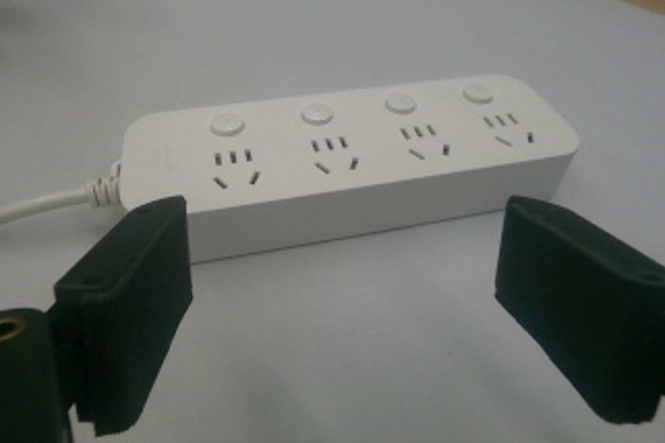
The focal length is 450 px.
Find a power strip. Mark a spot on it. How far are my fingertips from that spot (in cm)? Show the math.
Where the fingertips would meet: at (329, 220), depth ≈ 11.2 cm
Power strip: at (317, 168), depth ≈ 18.8 cm
Forward = object depth − fingertip depth = 18.8 − 11.2 = 7.6 cm
Right of the fingertips ≈ 0.1 cm
Down from the fingertips ≈ -1.7 cm
Total distance = √(forward² + right² + down²) = √(7.6² + 0.1² + (-1.7)²) = 7.8 cm
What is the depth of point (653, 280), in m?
0.066
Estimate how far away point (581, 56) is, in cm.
32.8
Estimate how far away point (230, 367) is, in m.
0.160
